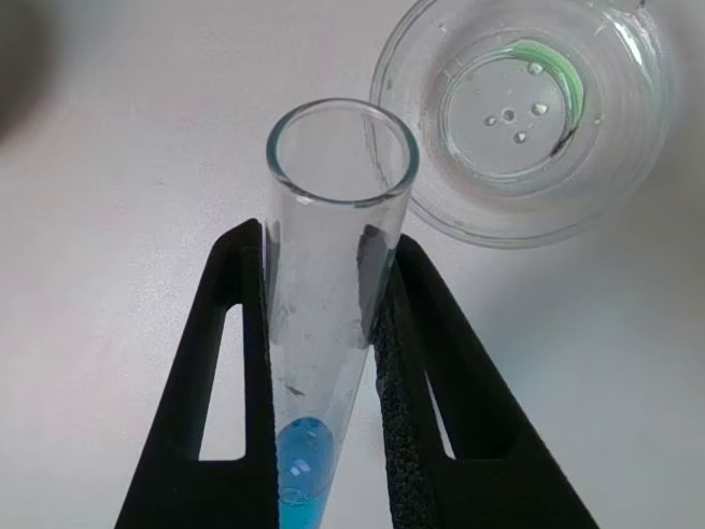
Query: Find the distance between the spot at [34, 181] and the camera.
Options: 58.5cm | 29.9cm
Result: 29.9cm
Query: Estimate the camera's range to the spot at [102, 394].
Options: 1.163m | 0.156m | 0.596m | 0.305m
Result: 0.305m
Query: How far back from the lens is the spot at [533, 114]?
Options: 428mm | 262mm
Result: 262mm
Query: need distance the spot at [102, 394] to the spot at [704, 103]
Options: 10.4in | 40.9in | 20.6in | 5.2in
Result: 10.4in
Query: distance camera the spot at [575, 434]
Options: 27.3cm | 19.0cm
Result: 27.3cm
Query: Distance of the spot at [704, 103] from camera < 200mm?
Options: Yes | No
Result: No
